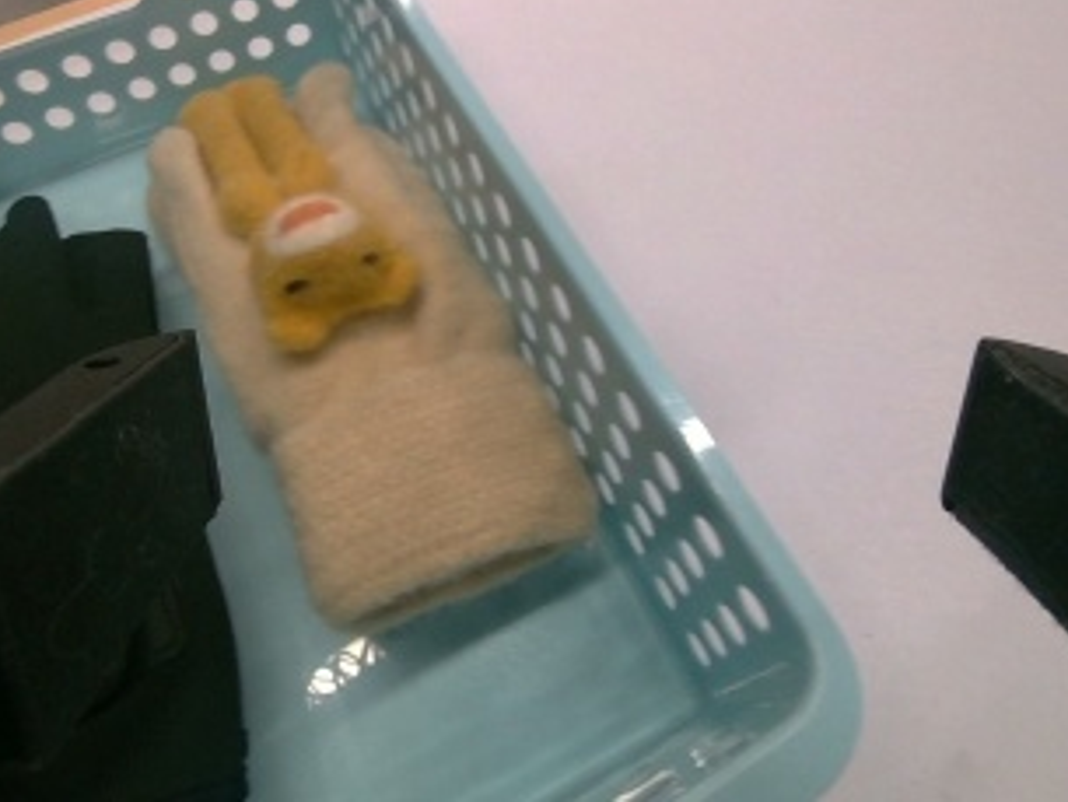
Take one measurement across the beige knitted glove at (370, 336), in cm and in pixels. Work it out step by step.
Physical size ~ 7.2 cm
Opposite edges: (237, 394), (490, 284)
Size in the image = sqrt((490 - 237)**2 + (394 - 284)**2) = 276 px
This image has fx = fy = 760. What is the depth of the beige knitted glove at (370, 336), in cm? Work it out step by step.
Depth = focal length * physical size / size in the image = 760 * 7.2 / 276 = 19.8 cm
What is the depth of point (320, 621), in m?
0.20
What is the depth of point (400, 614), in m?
0.17
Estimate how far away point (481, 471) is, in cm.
18.1
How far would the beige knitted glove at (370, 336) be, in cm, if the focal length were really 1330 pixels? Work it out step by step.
Depth = focal length * physical size / size in the image = 1330 * 7.2 / 276 = 34.7 cm
